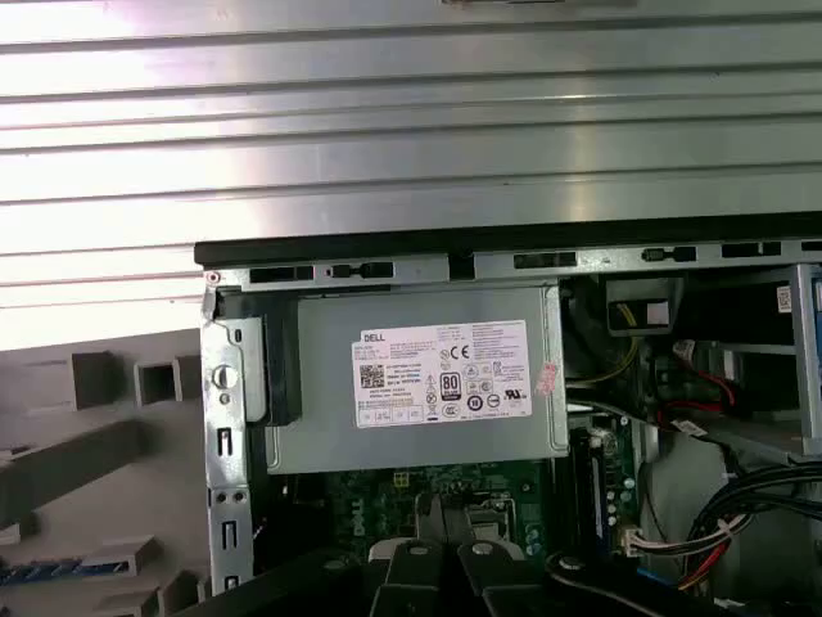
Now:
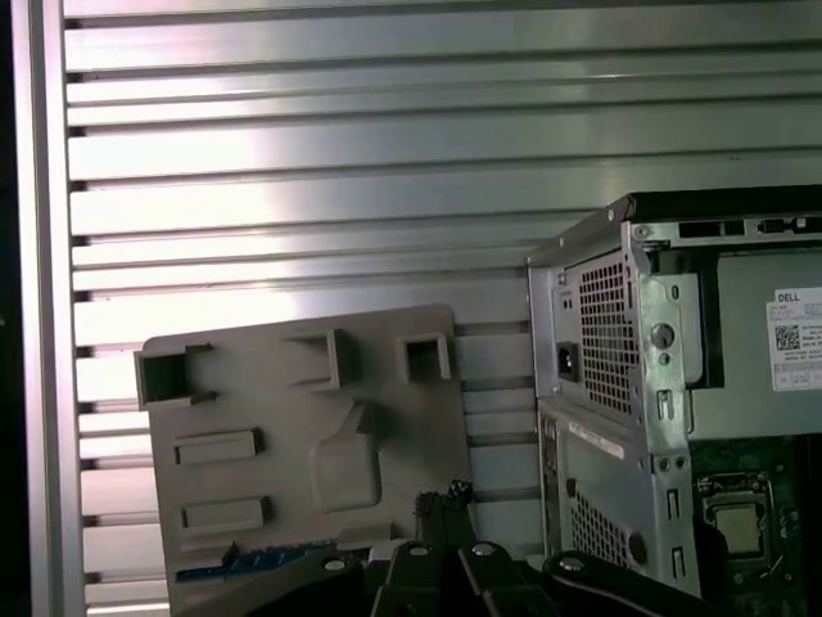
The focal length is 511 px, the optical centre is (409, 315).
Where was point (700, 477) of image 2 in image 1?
[444, 497]
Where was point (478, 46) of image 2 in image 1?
[246, 77]
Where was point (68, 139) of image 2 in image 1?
out of view
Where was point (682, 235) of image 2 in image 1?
[253, 281]
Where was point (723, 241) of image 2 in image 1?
[294, 285]
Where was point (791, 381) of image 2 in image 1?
[375, 417]
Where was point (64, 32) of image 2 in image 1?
out of view
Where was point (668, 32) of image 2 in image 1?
[433, 62]
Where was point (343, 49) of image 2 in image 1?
[115, 81]
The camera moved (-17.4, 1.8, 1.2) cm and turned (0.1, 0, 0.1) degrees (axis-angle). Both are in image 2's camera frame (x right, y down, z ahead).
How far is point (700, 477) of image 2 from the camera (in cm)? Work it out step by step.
In image 1: (444, 497)
Lens distortion: small
Without the rotation = (444, 497) rotated by (-0.1, 0, -0.1) degrees = (444, 498)
Disparity in x = 444 - 700 = -256 px
Pixels from centre = 444 - 409 = 35 px
Depth = (focal length × move right - pixels from centre × move ahead) / disparity = (511 × (-17.4) - 35 × 1.2) / (-256) = (-8891.4 - 42) / (-256) = -8933.4 / (-256) = 34.9 cm
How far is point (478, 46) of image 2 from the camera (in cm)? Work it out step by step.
In image 1: (246, 77)
Lens distortion: small
Without the rotation = (246, 77) rotated by (-0.1, 0, -0.1) degrees = (246, 78)
Disparity in x = 246 - 478 = -232 px
Pixels from centre = 246 - 409 = -163 px
Depth = (focal length × move right - pixels from centre × move ahead) / disparity = (511 × (-17.4) - (-163) × 1.2) / (-232) = (-8891.4 - (-195.6)) / (-232) = -8695.8 / (-232) = 37.5 cm
